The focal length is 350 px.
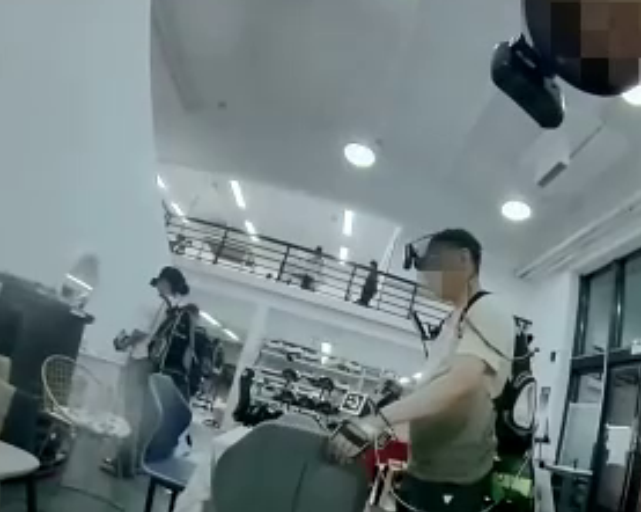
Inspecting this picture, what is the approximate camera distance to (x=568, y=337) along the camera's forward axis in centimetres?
508.5

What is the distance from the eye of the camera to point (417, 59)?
200.50 inches

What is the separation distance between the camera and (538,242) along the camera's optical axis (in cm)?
664.4

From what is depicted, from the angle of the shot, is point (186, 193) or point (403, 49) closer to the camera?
point (403, 49)

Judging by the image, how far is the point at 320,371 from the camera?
249.35 inches

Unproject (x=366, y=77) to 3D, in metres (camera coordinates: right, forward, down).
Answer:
(0.643, 5.662, -2.893)

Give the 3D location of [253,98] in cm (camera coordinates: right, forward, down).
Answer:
(-127.3, 669.3, -291.8)

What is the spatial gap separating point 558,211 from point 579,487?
197.21 inches

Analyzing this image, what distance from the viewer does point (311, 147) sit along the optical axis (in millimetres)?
7359

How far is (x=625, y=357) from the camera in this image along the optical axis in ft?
12.112

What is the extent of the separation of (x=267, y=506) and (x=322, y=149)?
281.38 inches

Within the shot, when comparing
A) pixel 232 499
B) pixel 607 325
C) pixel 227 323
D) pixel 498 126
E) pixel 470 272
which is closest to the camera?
pixel 232 499

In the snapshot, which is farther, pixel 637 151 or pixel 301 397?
pixel 301 397

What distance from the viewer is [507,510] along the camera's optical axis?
2.676 feet

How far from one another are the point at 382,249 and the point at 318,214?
1752mm

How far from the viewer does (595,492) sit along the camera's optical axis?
3065mm

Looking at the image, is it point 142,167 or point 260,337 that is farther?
point 260,337

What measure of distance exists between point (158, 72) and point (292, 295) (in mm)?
4882

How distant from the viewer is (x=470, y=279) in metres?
1.154

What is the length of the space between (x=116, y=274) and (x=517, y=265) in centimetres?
728.3

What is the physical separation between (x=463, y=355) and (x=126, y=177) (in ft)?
11.566

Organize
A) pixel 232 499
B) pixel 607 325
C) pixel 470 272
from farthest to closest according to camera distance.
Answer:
pixel 607 325 → pixel 470 272 → pixel 232 499

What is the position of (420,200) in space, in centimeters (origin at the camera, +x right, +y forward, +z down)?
(206.4, 743.8, -123.8)
